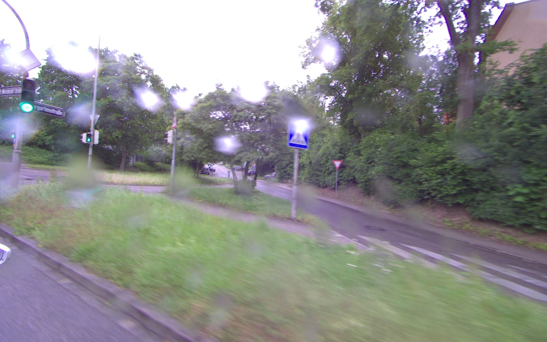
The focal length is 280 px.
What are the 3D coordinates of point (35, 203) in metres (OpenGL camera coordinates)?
(-4.65, -0.46, -5.47)

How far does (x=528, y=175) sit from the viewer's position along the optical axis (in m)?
9.56

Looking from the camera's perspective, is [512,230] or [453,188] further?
[453,188]

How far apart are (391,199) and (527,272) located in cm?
951

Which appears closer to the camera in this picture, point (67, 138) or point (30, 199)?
point (30, 199)

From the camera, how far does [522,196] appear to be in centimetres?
968

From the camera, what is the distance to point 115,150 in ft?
134

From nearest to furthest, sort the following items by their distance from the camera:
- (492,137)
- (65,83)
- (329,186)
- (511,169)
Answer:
(511,169), (492,137), (329,186), (65,83)

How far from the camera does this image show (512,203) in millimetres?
10008

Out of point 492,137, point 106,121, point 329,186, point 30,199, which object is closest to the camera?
point 30,199

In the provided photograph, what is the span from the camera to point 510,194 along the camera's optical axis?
9.78 m

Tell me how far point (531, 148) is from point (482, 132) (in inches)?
68.7

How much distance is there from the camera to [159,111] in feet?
108

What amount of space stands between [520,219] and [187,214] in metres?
11.4

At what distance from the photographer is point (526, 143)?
9729mm

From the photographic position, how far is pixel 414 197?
48.3 ft

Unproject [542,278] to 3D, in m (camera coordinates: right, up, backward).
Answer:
(5.94, -2.13, -6.23)

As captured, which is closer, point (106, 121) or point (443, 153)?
point (443, 153)

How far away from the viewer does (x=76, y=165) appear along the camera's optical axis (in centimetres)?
3286

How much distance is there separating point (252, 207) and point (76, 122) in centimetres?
3038

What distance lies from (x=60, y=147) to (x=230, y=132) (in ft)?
104

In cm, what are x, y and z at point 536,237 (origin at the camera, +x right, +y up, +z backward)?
(887, -193, -951)

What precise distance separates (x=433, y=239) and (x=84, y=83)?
38450 millimetres
